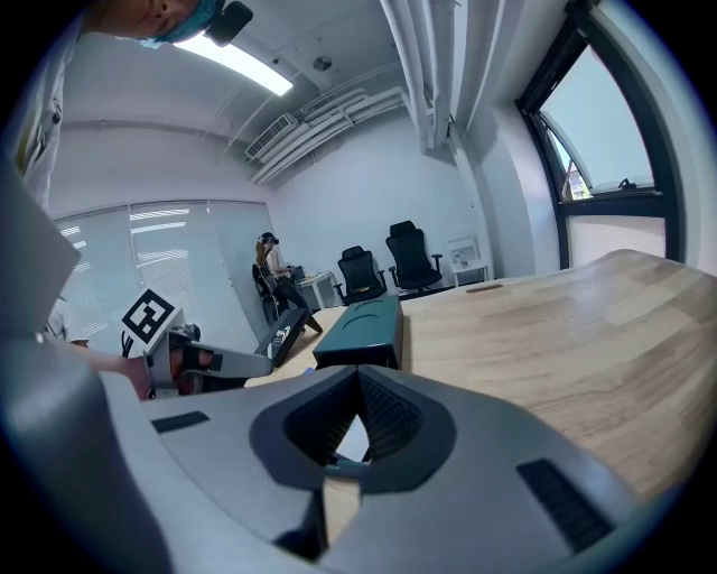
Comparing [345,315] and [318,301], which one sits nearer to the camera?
[345,315]

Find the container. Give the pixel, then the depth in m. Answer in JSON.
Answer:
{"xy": [364, 318], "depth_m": 0.369}

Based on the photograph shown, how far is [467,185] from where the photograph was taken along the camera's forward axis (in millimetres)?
1540

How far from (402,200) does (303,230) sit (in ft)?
5.77

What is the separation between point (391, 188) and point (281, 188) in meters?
2.10

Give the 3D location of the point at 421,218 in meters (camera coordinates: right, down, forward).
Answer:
(0.854, -0.896, 2.172)

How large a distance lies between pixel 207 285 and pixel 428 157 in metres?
3.44

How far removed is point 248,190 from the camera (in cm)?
246.9

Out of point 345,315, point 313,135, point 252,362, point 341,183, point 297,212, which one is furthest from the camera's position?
point 297,212

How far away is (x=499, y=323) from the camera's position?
28.2 cm

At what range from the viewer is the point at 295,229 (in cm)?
292.2

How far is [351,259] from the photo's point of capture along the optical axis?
245.5 cm

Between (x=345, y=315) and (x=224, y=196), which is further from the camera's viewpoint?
(x=224, y=196)

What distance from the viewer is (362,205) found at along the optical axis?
94.96 inches

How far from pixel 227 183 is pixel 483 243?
148.56 inches

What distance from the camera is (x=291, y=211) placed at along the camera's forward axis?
2.86 metres

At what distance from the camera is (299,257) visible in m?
3.04

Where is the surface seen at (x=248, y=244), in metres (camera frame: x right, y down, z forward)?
(-1.822, -0.624, 2.446)
